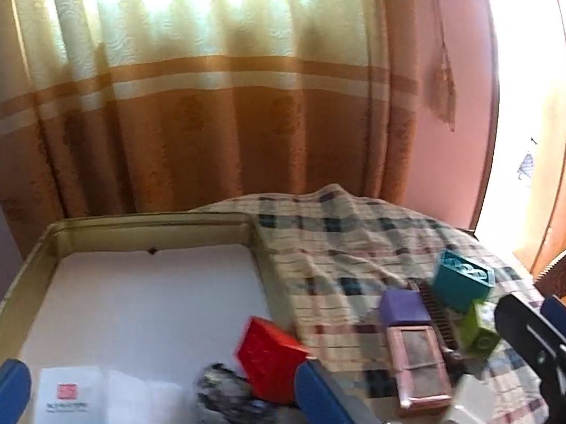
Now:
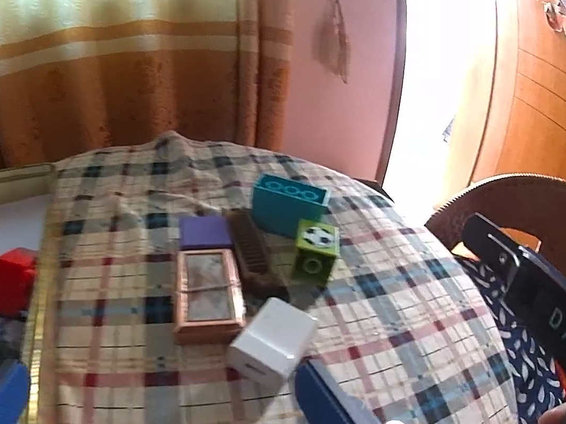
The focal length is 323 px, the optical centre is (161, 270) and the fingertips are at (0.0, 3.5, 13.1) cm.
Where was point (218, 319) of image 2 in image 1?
[435, 395]
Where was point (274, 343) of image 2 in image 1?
[475, 415]
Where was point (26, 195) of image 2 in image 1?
[212, 242]
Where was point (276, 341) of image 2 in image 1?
[475, 413]
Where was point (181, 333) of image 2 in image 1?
[410, 409]
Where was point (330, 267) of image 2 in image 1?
[496, 343]
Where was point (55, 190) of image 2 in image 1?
[264, 246]
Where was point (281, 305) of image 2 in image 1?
[475, 381]
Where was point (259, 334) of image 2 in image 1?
[466, 409]
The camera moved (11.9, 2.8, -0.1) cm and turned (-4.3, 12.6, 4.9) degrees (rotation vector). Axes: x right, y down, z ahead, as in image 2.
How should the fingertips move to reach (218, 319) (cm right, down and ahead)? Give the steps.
In image 1: (435, 395)
Lens distortion: too large to triangulate
Estimated depth: about 18.9 cm
Right of the camera = (x - centre x) * depth / focal length = (218 - 161) * 18.9 / 323 = 3.3 cm
Down from the camera = (y - centre y) * depth / focal length = (319 - 270) * 18.9 / 323 = 2.9 cm
From the fingertips = (right, down, depth) - fingertips = (3.3, 2.9, 18.9) - (0.0, 3.5, 13.1) = (3.3, -0.6, 5.8) cm
Between the fingers? no
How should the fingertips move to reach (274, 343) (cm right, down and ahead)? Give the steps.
In image 1: (475, 415)
Lens distortion: too large to triangulate
Estimated depth: about 16.8 cm
Right of the camera: about 6.3 cm
Down from the camera: about 4.0 cm
From the fingertips = (right, down, depth) - fingertips = (6.3, 4.0, 16.8) - (0.0, 3.5, 13.1) = (6.3, 0.5, 3.7) cm
Between the fingers? no
